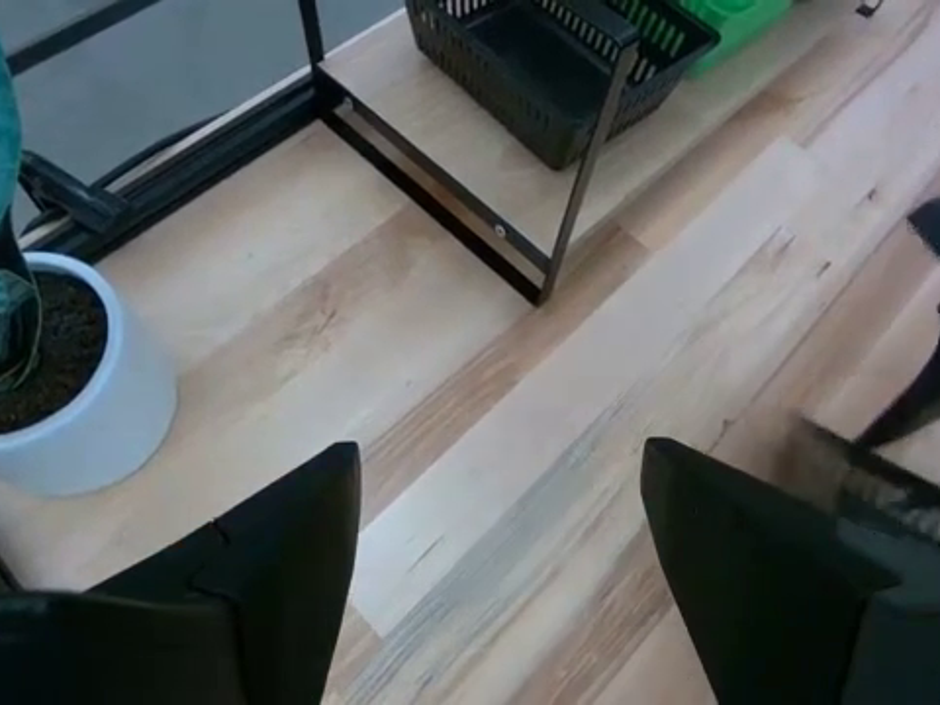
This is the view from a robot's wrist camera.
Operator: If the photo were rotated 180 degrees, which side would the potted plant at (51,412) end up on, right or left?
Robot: right
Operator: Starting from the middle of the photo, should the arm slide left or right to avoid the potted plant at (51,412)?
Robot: right
